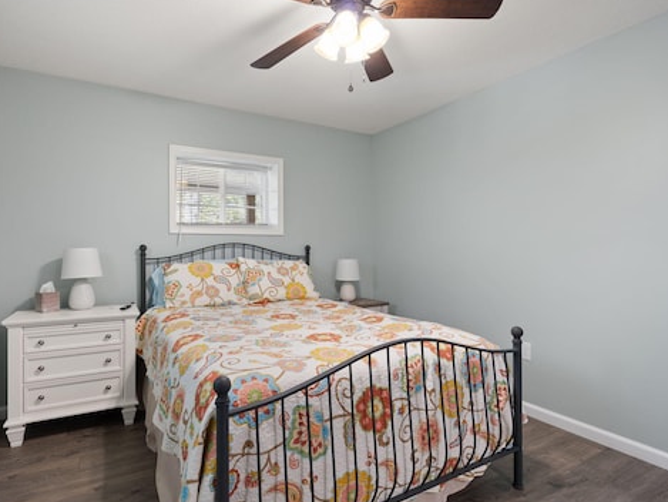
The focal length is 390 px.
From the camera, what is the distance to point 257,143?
373 centimetres

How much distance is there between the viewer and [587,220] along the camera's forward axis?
266 cm

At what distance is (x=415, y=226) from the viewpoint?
3966mm

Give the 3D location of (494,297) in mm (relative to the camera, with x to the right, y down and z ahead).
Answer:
(1278, 372, 3235)

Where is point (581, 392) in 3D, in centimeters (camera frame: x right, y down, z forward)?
(162, 93, 270)

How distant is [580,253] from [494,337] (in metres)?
0.92

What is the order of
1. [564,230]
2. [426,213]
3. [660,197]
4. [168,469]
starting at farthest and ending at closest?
[426,213] → [564,230] → [660,197] → [168,469]

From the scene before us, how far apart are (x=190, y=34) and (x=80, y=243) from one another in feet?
5.85

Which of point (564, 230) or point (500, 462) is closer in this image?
point (500, 462)

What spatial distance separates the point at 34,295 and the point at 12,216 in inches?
24.0

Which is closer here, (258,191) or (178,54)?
(178,54)

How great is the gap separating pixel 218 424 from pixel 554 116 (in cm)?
293

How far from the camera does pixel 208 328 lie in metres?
2.14

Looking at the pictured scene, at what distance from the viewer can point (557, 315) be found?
2837mm

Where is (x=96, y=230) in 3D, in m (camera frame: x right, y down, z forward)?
(-1.91, -0.17, 2.93)

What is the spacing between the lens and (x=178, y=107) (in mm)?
3296

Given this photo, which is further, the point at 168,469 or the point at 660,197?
the point at 660,197

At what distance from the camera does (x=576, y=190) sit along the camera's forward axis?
2.72 meters

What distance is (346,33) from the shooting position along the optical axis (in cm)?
174

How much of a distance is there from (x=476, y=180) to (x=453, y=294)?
101 centimetres

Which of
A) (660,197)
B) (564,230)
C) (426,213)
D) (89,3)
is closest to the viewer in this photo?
(89,3)

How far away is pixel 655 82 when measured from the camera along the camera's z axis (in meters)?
2.38

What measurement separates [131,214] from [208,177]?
0.78 metres
